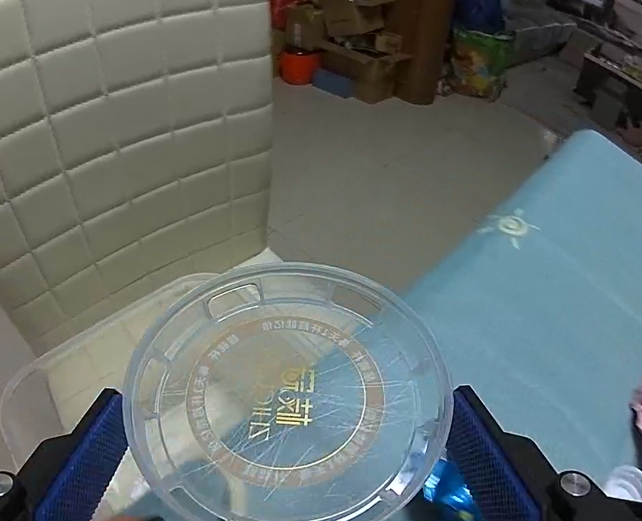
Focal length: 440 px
Input: Can you tell how far the blue foil wrapper at column 455, row 495 is from the camera?
Output: Roughly 14.0 cm
Input: nearer the camera? the spot at column 561, row 387 or the spot at column 583, row 95
Output: The spot at column 561, row 387
Input: Figure out whether the spot at column 169, row 357 or the spot at column 485, row 189 is nearer the camera.
Output: The spot at column 169, row 357
Input: Camera-to-spot at column 13, row 27 range?
Output: Roughly 27.3 cm
Input: How far is the spot at column 434, row 164 from where the picture was taken?
Output: Roughly 176.0 cm
Input: Please report the distance between the lens and the spot at column 507, row 80.
Output: Roughly 267.1 cm
